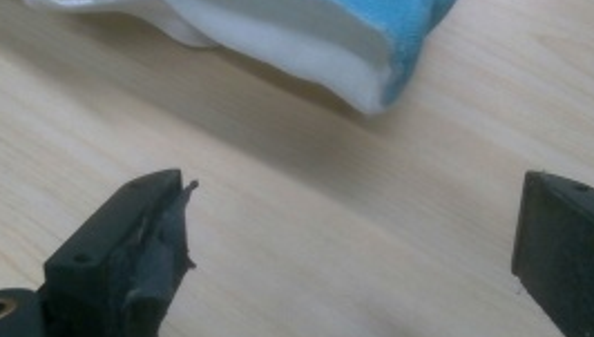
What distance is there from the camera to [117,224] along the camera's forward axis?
74mm

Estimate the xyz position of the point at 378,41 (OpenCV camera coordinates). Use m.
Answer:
(0.022, -0.034, 0.127)

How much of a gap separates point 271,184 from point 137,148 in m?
0.045

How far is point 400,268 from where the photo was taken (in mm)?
141

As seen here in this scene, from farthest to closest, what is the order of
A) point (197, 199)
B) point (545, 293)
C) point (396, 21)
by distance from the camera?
point (197, 199)
point (396, 21)
point (545, 293)

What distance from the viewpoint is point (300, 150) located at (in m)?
0.160

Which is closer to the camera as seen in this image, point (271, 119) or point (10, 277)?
point (10, 277)

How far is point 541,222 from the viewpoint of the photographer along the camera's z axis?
0.087 metres

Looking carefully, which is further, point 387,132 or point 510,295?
point 387,132

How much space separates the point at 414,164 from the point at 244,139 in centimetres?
5.7

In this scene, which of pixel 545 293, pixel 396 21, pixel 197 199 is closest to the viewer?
pixel 545 293

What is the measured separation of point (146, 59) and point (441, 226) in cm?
11.8

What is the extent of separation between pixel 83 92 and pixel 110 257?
117 millimetres

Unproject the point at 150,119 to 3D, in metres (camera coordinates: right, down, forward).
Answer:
(-0.049, -0.016, 0.162)

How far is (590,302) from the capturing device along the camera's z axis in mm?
75

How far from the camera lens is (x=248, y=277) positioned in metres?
0.137

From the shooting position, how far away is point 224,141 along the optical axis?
0.160 meters

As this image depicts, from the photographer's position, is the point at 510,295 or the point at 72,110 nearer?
the point at 510,295

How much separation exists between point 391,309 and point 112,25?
143 millimetres

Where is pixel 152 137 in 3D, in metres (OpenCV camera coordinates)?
(-0.047, -0.010, 0.159)

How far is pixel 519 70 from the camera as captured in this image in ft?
0.616

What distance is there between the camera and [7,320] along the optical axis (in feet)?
0.200
